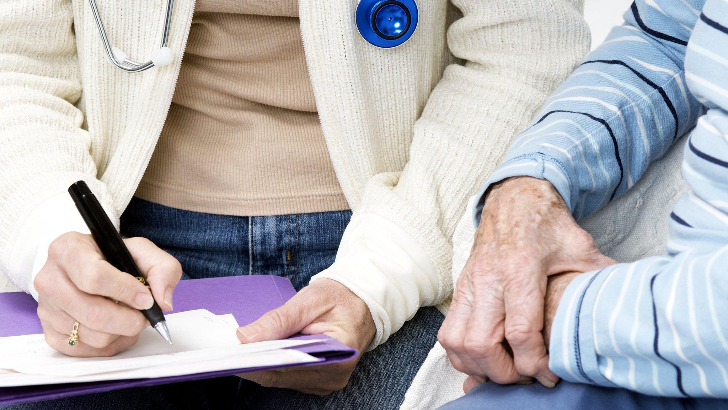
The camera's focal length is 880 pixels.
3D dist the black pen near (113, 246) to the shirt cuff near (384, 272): 7.9 inches.
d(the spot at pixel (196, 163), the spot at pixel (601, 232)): 13.8 inches.
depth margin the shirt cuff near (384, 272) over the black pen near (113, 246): 3.5 inches.
